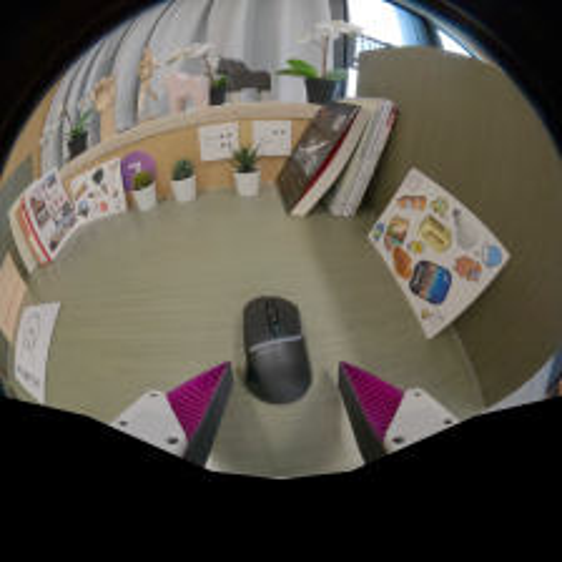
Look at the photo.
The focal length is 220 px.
Is the separation between pixel (234,357) and the camera under 6 inches? Return a boolean.
False
Which sits in front relative to the camera, pixel (106,239) or pixel (131,312)?
Pixel (131,312), by the look of it.
what is distance of pixel (214,99) to the camera
It's about 18.0 inches away.
depth check: pixel (199,154) beyond pixel (262,181)? Return a boolean.
False
camera to pixel (387,370) distance pls
Estimated at 7.7 inches.
